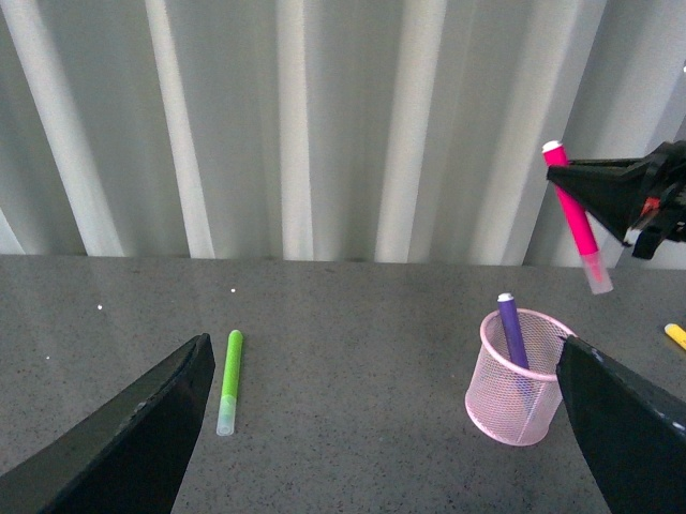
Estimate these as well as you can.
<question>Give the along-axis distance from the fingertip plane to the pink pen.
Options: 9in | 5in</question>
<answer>9in</answer>
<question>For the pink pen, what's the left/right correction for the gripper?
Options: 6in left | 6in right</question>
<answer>6in right</answer>
